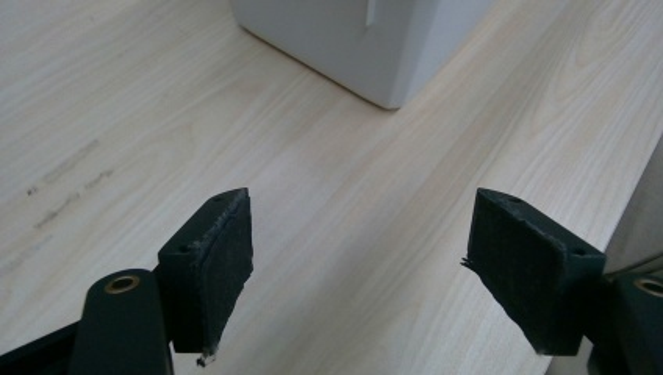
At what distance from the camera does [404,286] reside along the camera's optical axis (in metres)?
0.187

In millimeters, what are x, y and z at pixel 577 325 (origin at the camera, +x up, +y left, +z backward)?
(-29, -51, -70)

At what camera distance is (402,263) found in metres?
0.192

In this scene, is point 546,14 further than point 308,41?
Yes

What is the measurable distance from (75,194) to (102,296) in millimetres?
188

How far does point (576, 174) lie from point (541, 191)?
2.9 cm

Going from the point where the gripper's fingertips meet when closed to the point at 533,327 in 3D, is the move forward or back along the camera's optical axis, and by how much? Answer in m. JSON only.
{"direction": "back", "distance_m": 0.038}

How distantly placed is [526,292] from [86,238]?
8.78 inches

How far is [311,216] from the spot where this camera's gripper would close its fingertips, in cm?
9.3

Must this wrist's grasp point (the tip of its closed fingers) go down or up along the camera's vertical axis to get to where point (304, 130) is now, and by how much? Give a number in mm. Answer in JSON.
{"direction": "up", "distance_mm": 46}

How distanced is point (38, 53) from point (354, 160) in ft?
0.851

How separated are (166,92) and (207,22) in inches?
2.96

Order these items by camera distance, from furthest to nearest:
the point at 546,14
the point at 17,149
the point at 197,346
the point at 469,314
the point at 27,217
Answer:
the point at 546,14
the point at 17,149
the point at 27,217
the point at 469,314
the point at 197,346

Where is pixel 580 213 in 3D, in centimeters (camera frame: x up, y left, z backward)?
(-1.6, -15.3, -20.7)

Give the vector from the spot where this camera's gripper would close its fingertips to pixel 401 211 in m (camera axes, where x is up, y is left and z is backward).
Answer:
(-0.007, -0.032, -0.092)

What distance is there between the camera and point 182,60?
0.257 meters

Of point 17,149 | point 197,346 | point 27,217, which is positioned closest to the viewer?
point 197,346

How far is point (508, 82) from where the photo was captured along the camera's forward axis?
0.822 ft

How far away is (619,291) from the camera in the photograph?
6.2cm

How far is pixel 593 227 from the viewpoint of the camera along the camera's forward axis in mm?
203

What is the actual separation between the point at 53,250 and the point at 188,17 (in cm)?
19.9

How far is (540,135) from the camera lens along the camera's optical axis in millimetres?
231

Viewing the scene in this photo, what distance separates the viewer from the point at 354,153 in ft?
0.730

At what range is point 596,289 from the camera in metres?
0.068

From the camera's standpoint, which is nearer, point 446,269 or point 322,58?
point 446,269

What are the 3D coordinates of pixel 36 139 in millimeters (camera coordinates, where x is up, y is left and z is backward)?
(32, 198, -226)

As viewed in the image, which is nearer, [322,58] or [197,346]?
[197,346]
